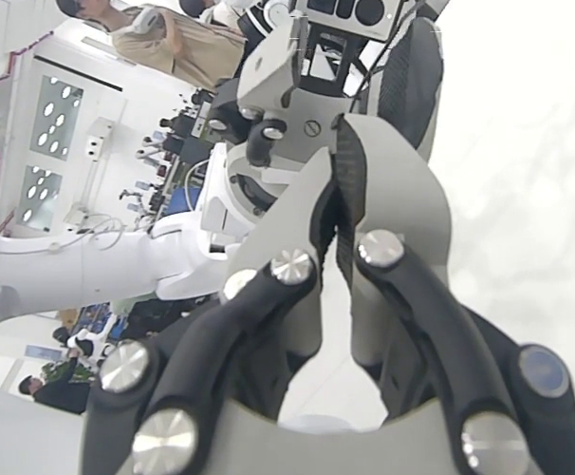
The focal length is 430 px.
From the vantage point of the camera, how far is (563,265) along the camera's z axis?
0.259 meters

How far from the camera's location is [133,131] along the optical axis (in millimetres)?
5183

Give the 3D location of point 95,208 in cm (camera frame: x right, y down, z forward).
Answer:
(-229.6, -45.3, 575.8)

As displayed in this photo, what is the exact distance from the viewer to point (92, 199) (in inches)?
224.46

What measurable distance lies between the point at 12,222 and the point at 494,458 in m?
6.670

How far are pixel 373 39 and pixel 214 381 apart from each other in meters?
0.222

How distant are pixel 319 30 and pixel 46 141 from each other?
5816mm

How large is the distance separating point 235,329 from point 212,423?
1.5cm

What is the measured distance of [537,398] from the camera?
67mm

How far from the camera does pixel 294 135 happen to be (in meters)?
0.200

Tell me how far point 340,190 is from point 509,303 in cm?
24.0

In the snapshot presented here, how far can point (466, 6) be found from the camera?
0.436 m

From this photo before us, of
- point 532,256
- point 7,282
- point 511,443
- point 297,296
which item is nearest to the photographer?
point 511,443

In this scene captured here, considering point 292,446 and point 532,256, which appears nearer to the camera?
point 292,446

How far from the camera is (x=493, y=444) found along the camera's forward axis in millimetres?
59

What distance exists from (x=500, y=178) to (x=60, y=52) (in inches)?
217.09

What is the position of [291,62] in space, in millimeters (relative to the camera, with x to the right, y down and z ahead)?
(1, -65, 148)

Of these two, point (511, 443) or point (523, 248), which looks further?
point (523, 248)

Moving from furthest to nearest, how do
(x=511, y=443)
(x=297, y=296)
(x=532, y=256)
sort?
(x=532, y=256)
(x=297, y=296)
(x=511, y=443)

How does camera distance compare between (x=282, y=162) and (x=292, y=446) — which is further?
(x=282, y=162)

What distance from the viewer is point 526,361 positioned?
0.233 ft

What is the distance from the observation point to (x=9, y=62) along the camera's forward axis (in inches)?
183.18

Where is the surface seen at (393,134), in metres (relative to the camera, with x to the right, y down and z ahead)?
(0.028, -0.028, 0.107)
